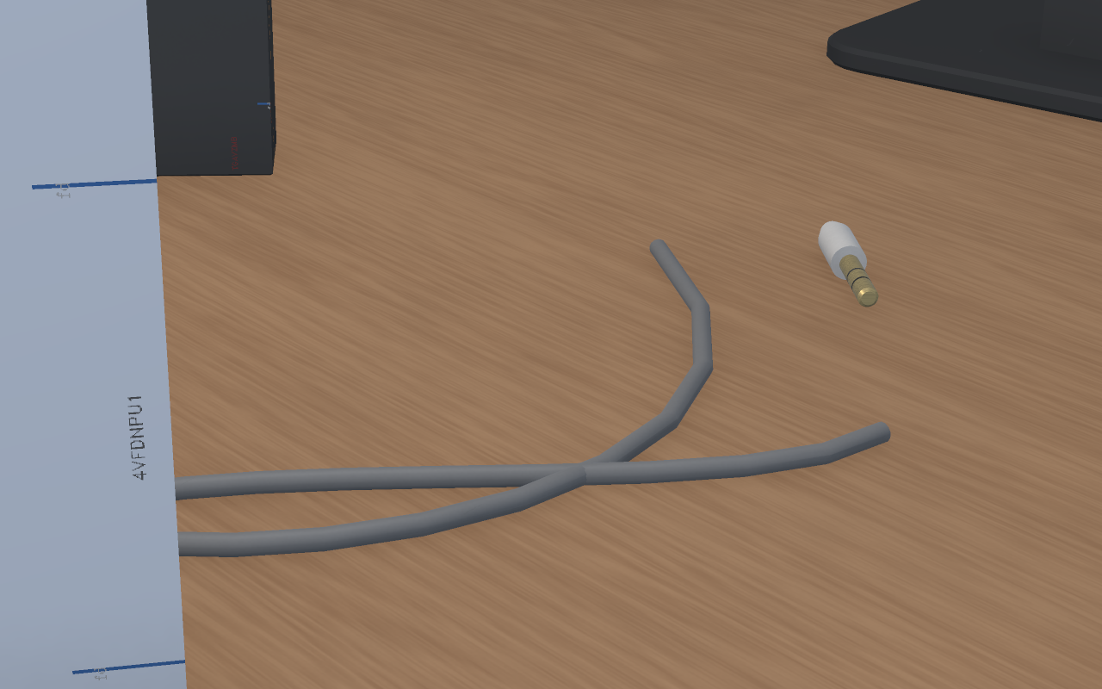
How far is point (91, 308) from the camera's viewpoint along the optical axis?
0.364 m

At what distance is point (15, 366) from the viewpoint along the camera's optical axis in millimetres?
365

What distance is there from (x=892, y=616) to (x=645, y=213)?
0.272m

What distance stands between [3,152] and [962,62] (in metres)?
0.579

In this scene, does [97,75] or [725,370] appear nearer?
[97,75]

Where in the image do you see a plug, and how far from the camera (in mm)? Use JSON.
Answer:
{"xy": [847, 260], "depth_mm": 645}

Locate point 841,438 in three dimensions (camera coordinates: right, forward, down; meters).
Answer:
(0.075, 0.533, 0.024)

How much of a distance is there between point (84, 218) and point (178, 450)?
0.183 m

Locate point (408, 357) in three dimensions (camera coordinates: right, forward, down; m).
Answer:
(-0.040, 0.591, 0.004)

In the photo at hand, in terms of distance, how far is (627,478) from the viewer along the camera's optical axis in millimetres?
517

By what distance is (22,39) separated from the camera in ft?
1.127

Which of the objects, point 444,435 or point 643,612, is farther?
point 444,435

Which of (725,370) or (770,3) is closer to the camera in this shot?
(725,370)

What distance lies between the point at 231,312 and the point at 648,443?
15.1 centimetres

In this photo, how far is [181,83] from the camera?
2.370 feet

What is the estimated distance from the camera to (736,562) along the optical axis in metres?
0.483

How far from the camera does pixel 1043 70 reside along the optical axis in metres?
0.850

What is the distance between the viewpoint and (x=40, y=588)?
383 millimetres
